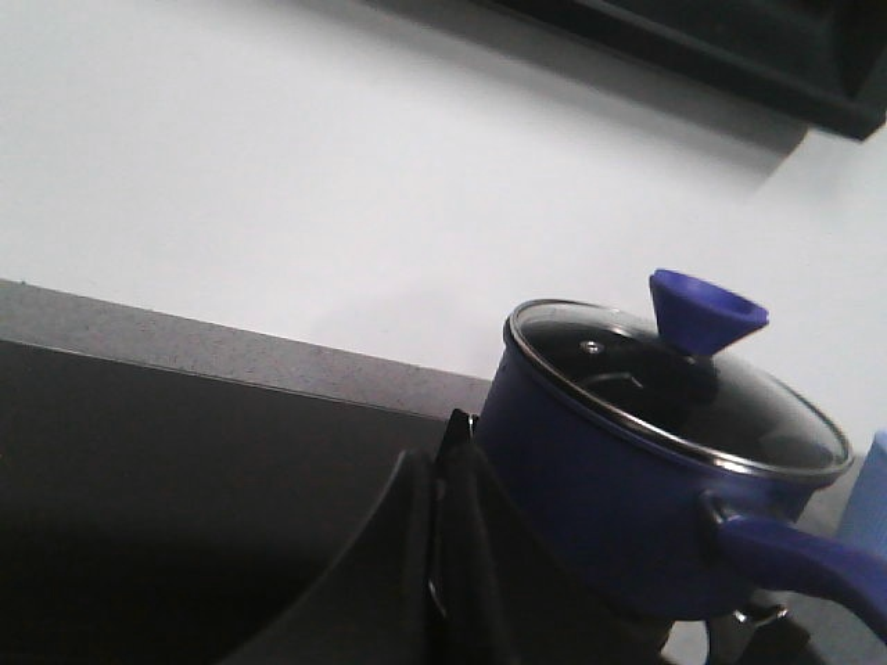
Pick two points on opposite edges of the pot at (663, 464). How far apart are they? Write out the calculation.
Real size ≈ 15.9 cm
Edge pixels: (672, 619), (706, 282)
Size in pixels = √((706 − 672)² + (619 − 282)²) = 339 px
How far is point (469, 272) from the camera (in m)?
0.592
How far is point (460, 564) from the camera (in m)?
0.088
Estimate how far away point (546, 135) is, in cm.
55.5
